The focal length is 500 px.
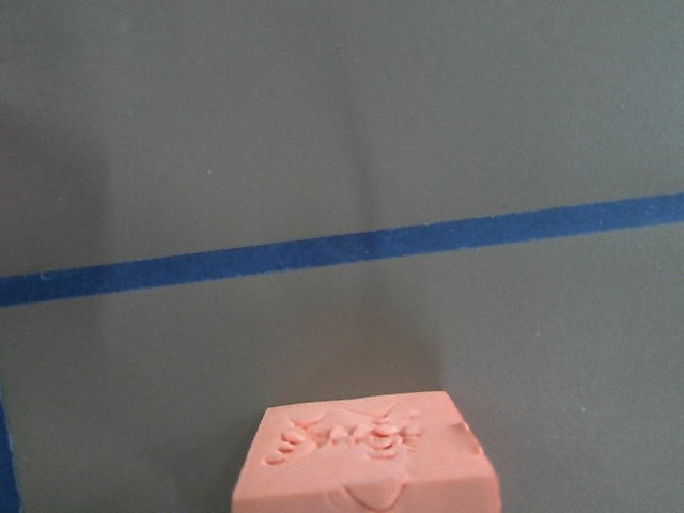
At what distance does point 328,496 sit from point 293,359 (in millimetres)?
62

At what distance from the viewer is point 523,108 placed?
16.3 centimetres

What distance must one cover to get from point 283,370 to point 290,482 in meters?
0.057

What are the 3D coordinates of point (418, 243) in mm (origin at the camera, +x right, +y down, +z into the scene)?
(26, -5, 166)

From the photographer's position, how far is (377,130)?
16.4 cm

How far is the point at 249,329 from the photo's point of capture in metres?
0.167

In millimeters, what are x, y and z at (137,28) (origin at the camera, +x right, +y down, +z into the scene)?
(-67, -75, 161)

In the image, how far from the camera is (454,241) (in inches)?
6.53

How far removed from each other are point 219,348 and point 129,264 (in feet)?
0.135

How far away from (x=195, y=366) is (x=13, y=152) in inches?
3.65

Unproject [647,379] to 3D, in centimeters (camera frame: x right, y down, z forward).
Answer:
(10.4, 4.2, 16.9)

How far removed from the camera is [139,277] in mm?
166

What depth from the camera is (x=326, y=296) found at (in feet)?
0.547

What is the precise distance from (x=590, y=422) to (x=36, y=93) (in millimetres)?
216

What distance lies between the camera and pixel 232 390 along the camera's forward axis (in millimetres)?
168

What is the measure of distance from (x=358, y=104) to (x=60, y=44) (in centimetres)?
9.9

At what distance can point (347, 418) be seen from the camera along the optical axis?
5.82 inches

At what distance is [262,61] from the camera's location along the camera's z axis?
16.2cm
